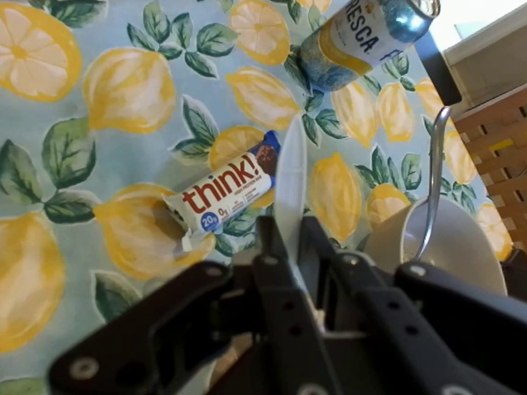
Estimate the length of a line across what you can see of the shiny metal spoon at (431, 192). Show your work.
True size ≈ 12.9 cm
Endpoints: (423, 252), (443, 107)
Size in pixels = √((443 − 423)² + (252 − 107)²) = 146 px
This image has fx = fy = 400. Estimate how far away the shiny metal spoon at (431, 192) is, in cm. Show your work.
Depth = focal length × true size / size in pixels = 400 × 12.9 / 146 = 35.3 cm
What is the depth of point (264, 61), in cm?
39.1
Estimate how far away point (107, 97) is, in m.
0.295
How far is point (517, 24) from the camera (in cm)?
208.7
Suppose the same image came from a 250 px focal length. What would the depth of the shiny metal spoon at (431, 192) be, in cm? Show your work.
Depth = focal length × true size / size in pixels = 250 × 12.9 / 146 = 22.1 cm
